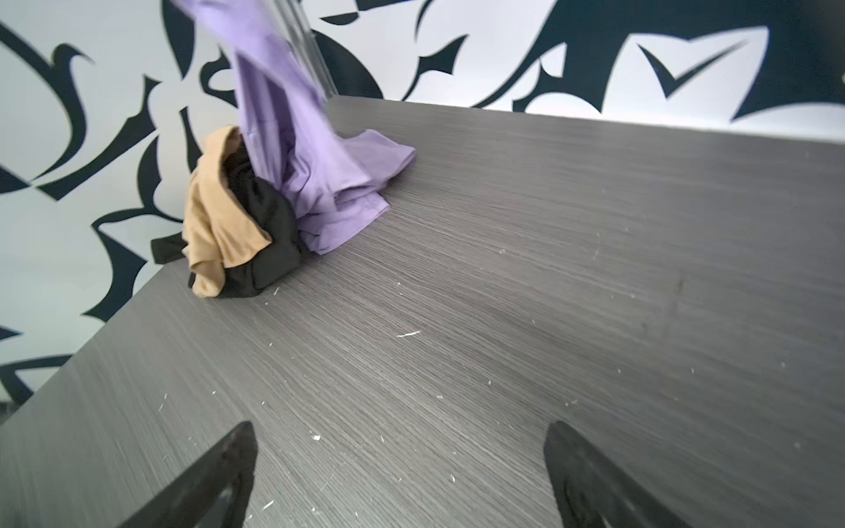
Question: Determine if the end effector, advanced 230 millimeters along its pointing direction, would still be short of the cloth at [292, 151].
Answer: yes

Question: Which way in the onboard image, up or down, gets the tool pointing at the cloth at [292, 151]?
Answer: up

Question: Could you work out how far sideways the hand must move to line up with the cloth at [292, 151]? Roughly is fine.
Answer: 128 millimeters left

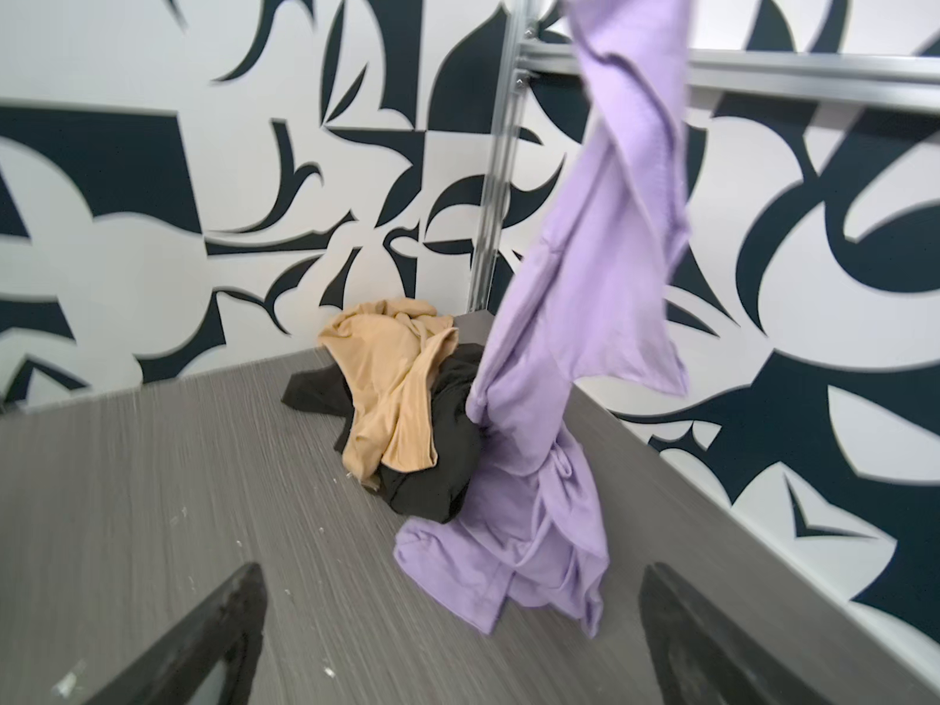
Question: Determine if the end effector, advanced 330 millimeters along its pointing direction, would still be short of the black garment at [430, 482].
Answer: no

Question: Could you work out how far sideways the hand must move to line up with the black garment at [430, 482]? Roughly is fine.
Answer: 20 millimeters left

